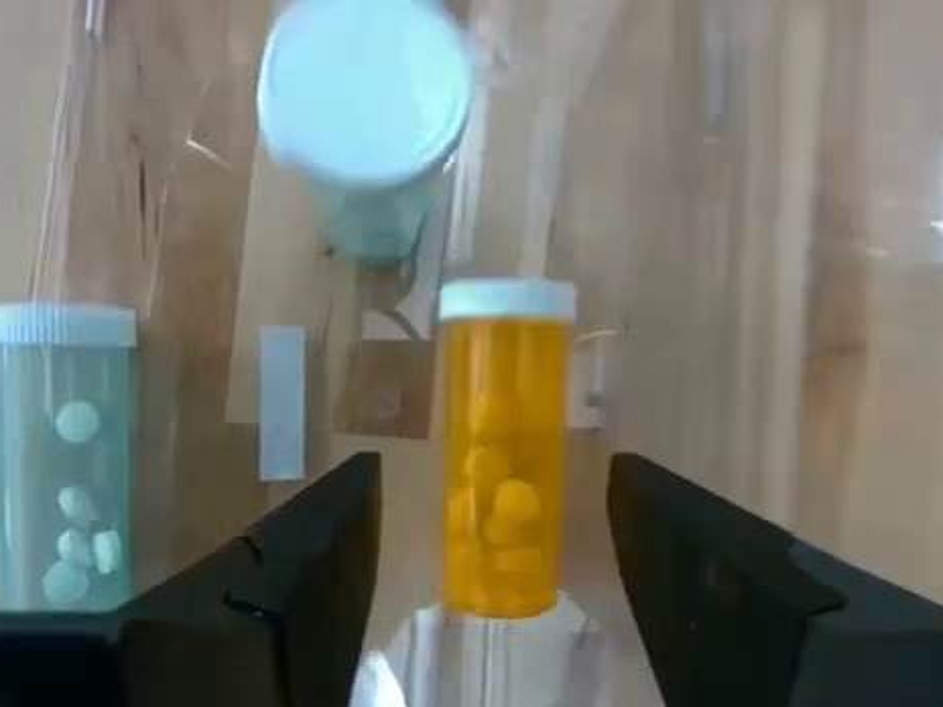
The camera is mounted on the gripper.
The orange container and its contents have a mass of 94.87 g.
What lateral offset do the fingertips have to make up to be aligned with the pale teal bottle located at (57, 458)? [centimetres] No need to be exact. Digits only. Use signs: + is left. 9
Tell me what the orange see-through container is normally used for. It is normally used for storing medication such as pills.
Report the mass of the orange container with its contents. 94.87 g
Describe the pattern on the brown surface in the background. wood grain
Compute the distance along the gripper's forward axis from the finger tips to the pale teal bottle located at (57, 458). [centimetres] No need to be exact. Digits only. 2
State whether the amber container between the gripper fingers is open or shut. shut
